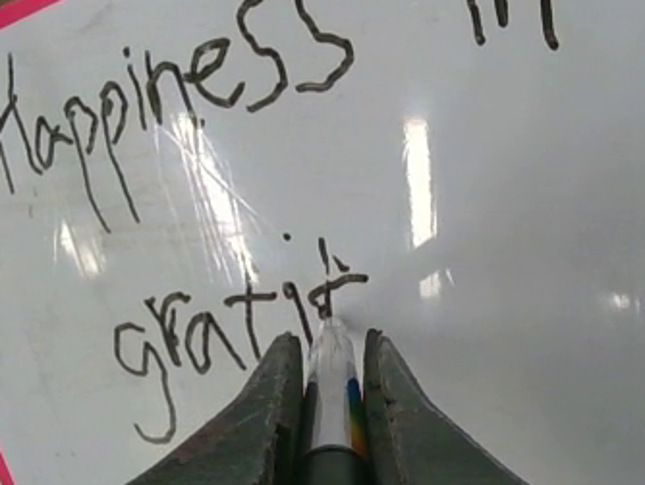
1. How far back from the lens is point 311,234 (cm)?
22.0 cm
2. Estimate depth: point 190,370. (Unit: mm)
256 mm
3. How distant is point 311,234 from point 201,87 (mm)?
54 mm
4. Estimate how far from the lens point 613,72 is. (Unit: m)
0.172 m
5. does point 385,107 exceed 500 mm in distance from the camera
no
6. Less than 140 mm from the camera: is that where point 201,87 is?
no
